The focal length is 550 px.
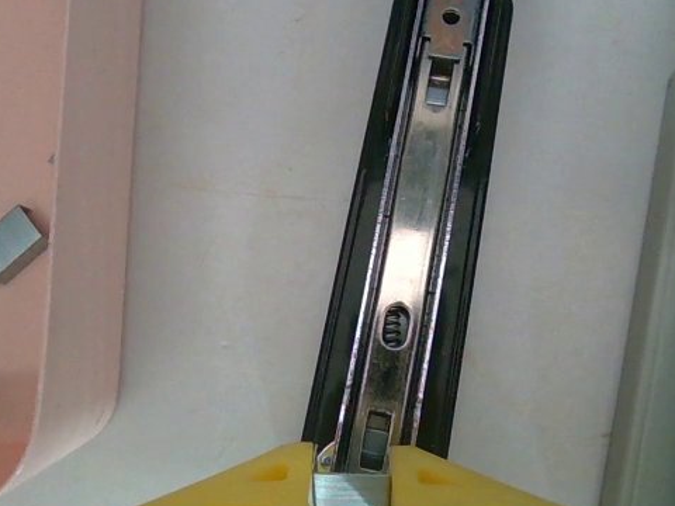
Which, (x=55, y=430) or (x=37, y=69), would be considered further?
(x=37, y=69)

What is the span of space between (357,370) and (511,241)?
56 mm

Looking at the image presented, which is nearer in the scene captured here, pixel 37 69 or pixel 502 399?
pixel 502 399

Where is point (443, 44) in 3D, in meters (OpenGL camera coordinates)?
(0.024, 0.047, -0.125)

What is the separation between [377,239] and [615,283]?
2.56 inches

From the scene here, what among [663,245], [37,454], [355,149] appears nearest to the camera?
[37,454]

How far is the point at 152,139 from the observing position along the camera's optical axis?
6.28 inches

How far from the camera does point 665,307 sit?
0.129 metres

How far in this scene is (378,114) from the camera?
14.4 centimetres

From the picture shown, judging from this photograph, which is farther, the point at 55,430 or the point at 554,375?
the point at 554,375

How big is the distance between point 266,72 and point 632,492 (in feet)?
0.471

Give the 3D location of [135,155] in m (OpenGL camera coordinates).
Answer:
(-0.057, 0.028, -0.159)

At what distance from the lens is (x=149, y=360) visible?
150mm

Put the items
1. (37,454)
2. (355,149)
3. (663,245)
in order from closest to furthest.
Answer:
1. (37,454)
2. (663,245)
3. (355,149)

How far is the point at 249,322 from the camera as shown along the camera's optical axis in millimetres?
148

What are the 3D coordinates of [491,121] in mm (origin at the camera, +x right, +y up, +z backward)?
(38, 32, -136)

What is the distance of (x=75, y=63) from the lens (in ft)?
0.387

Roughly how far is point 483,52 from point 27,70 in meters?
0.131

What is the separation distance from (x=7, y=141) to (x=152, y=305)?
66mm

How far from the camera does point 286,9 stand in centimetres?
16.1

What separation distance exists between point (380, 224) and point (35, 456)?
0.276 ft

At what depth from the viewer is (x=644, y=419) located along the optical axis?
127 mm

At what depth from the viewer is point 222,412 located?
14.5 centimetres
